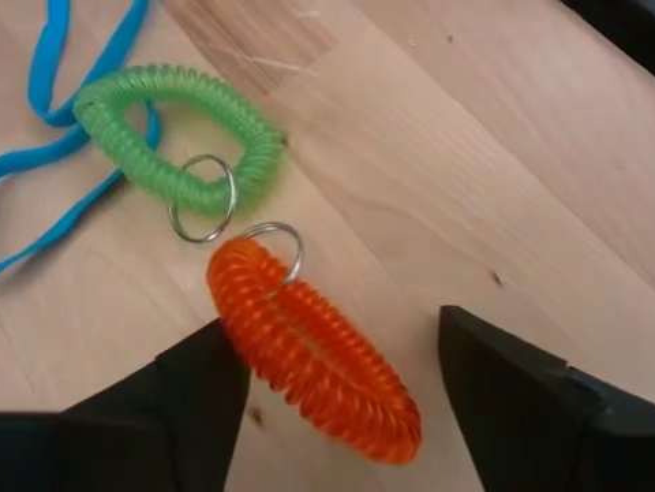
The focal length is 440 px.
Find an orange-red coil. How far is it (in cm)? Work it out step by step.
Position in the image: (303, 349)
Edges: (212, 257), (412, 457)
Span in pixels = √((412 − 212)² + (457 − 257)²) = 283 px
Physical span ≈ 5.8 cm
Depth = focal length × physical span ÷ span in pixels = 440 × 5.8 ÷ 283 = 9.0 cm
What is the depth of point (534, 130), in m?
0.109
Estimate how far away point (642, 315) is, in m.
0.097
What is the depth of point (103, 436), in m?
0.043
